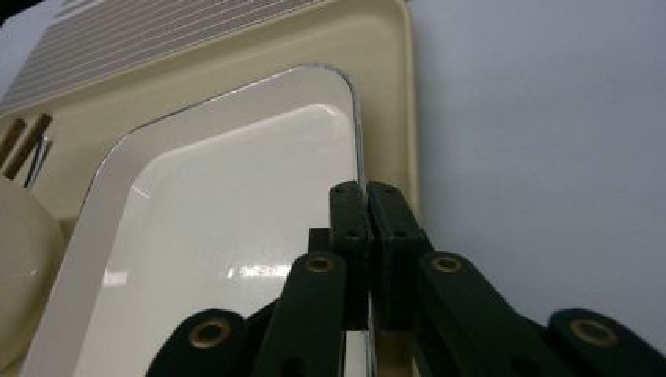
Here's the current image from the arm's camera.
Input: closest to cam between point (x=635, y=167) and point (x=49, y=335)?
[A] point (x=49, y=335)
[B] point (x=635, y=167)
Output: B
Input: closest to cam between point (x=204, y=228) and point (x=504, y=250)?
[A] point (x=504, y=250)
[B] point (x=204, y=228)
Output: A
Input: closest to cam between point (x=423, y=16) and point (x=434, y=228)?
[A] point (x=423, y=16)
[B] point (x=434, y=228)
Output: B
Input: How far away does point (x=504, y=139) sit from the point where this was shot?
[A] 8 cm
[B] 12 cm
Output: B
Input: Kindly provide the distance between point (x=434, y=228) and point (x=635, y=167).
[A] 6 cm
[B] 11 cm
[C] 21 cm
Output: A
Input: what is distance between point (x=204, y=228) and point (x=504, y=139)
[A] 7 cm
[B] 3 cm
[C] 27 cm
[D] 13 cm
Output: D
